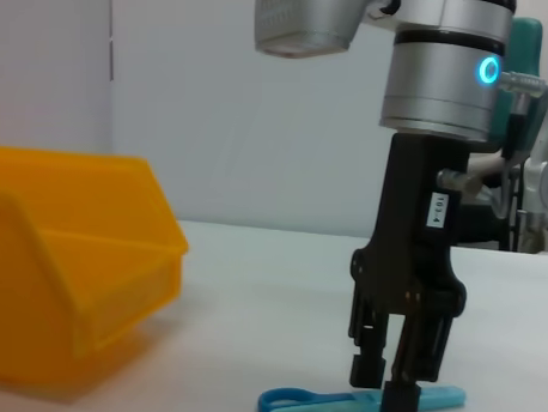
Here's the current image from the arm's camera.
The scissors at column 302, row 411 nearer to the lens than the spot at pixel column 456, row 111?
no
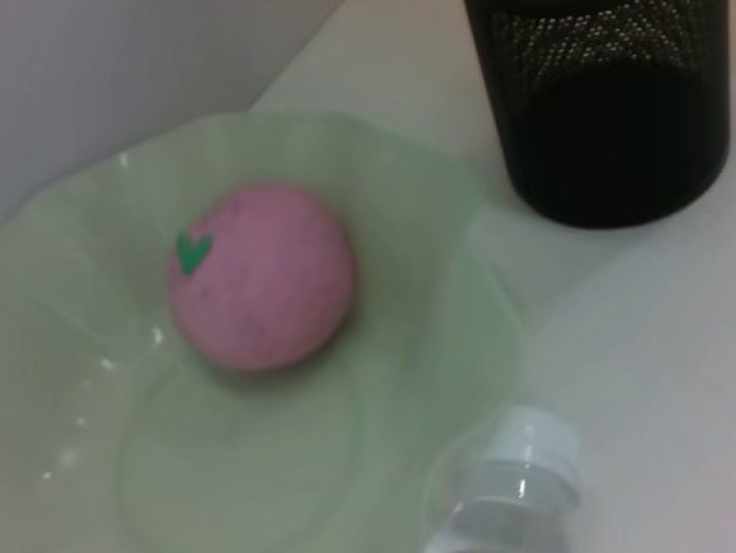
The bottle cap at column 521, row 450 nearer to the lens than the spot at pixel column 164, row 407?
yes
